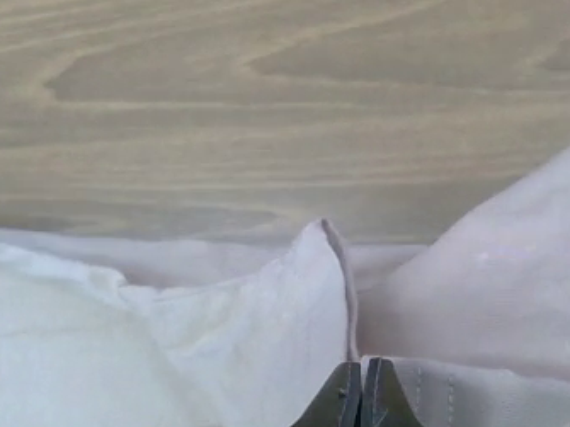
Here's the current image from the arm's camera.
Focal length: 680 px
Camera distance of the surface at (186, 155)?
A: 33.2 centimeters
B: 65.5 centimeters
A
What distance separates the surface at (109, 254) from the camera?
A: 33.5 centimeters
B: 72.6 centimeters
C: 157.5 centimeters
A
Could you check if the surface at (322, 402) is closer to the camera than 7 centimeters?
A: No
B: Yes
A
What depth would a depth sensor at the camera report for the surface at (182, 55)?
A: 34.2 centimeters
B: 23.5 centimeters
A
